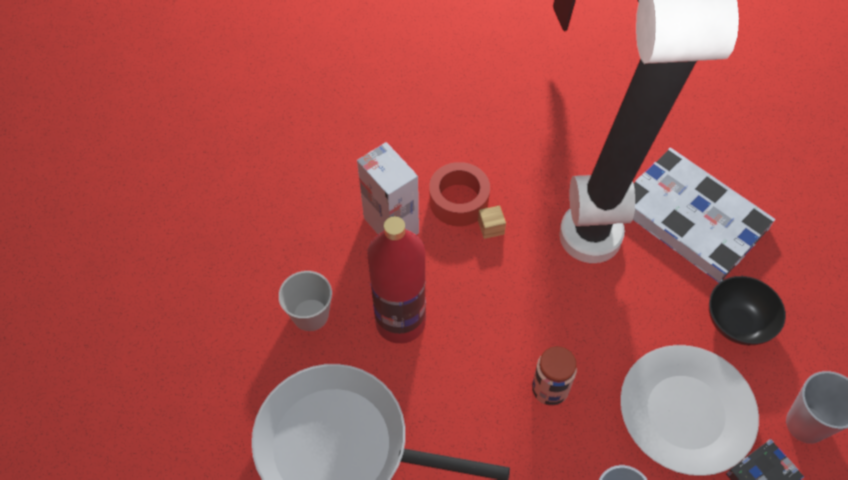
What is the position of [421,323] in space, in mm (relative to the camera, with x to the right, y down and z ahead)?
(-4, 141, 1494)

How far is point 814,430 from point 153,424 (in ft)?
3.426

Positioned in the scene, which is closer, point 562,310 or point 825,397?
point 825,397

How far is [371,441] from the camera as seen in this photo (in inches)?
56.03

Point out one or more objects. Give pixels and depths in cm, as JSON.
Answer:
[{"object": "bowl", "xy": [746, 310], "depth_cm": 154.1}, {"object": "jar", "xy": [554, 375], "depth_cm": 136.5}]

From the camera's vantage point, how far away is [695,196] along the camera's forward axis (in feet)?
5.346

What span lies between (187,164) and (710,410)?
3.456 ft

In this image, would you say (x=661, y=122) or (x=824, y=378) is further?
(x=824, y=378)

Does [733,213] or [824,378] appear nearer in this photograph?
[824,378]

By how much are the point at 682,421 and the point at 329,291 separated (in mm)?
617

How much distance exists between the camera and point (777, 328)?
4.876 ft

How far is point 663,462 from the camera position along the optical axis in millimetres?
1385

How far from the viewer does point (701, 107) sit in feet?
5.843

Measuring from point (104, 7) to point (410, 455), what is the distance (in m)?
1.219

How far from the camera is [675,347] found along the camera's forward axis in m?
1.485

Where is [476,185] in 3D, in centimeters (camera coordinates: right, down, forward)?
(9.8, -10.2, 165.6)

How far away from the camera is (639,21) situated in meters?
1.066

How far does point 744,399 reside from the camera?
56.80 inches
